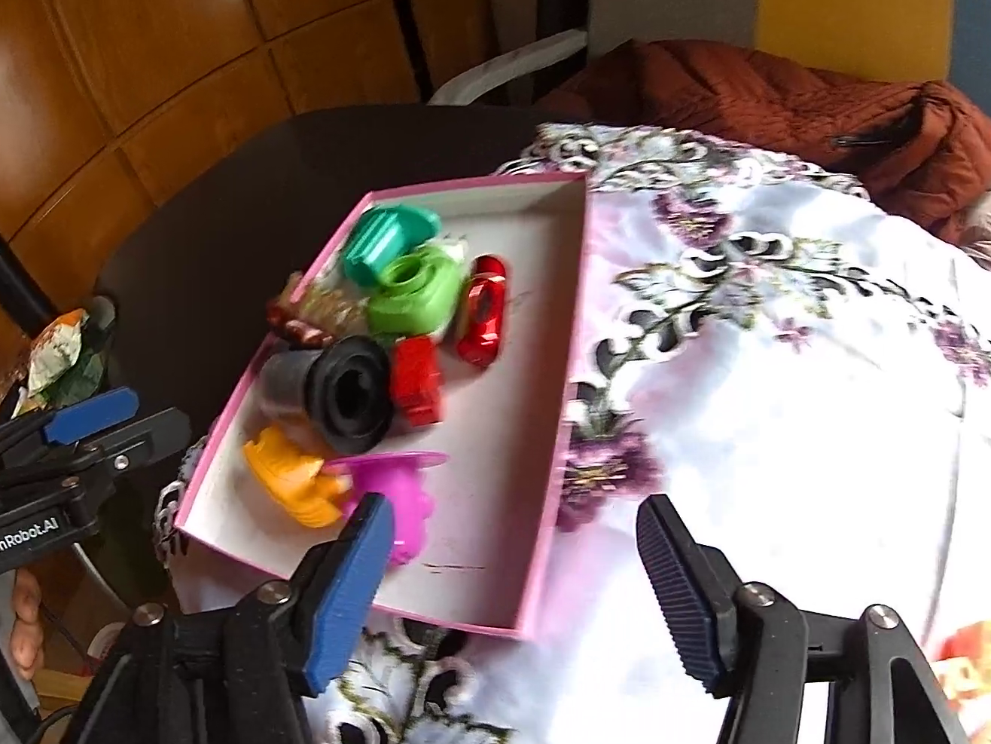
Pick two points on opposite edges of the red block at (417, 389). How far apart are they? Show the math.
Actual size: about 4.5 cm
Edges: (417, 336), (417, 427)
Apparent size = 427 - 336 = 91 px
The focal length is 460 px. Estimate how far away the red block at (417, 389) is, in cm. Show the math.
Depth = focal length * actual size / apparent size = 460 * 4.5 / 91 = 22.7 cm
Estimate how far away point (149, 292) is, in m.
0.43
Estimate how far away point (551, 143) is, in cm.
39.1
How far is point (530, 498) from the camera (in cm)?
20.1
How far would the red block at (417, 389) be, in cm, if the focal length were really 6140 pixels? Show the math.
Depth = focal length * actual size / apparent size = 6140 * 4.5 / 91 = 303.6 cm
